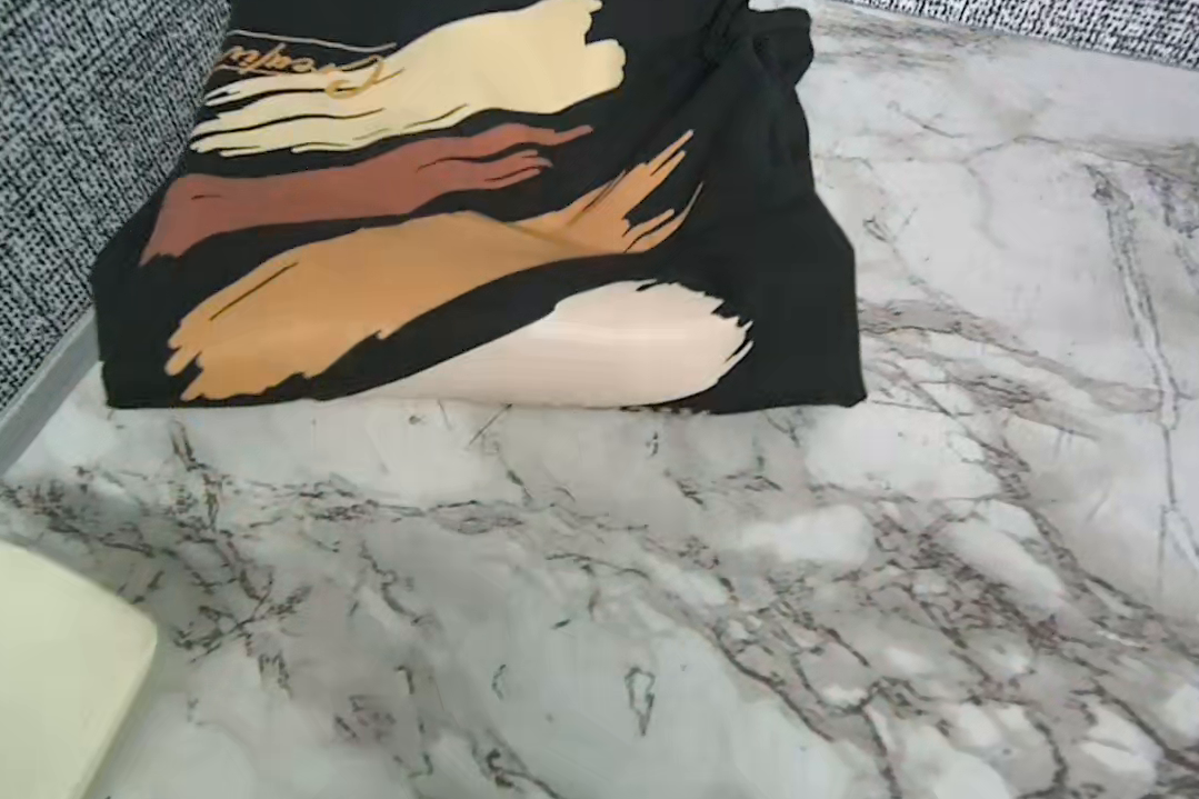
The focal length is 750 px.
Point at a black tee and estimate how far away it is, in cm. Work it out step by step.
Location: (480, 201)
Edge pixels: (150, 199), (817, 189)
Size in pixels = sqrt((817 - 150)^2 + (199 - 189)^2) = 667 px
Actual size ≈ 24.5 cm
Distance = focal length * actual size / size in pixels = 750 * 24.5 / 667 = 27.5 cm
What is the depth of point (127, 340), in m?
0.239
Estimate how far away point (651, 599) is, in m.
0.217
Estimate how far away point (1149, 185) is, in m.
0.302
